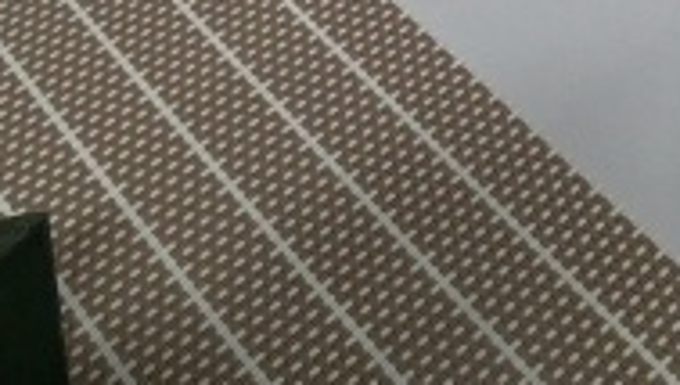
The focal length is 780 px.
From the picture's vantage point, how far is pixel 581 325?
0.10 metres

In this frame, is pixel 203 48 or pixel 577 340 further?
pixel 203 48

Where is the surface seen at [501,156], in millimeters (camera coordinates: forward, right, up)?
(109, 23, 5)

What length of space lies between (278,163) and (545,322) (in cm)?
4.2

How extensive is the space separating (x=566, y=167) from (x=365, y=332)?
37 millimetres

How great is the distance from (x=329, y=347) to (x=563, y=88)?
0.169 ft

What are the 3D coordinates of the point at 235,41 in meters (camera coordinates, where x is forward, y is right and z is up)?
(0.120, -0.016, 0.023)

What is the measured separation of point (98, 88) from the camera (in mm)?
118

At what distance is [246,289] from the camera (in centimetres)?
10.3

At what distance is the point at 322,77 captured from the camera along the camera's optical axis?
0.382 ft

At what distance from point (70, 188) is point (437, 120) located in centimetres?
5.3

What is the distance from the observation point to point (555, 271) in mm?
102

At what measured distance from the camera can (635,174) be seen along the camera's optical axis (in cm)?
10.8

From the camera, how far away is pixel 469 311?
0.10 meters

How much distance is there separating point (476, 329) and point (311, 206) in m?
0.03

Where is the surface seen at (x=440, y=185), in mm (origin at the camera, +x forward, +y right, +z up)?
(108, 14, 1)

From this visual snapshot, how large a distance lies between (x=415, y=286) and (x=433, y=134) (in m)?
0.02

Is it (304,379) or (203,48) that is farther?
(203,48)

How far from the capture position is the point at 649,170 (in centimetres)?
10.8

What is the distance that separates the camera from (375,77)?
116mm
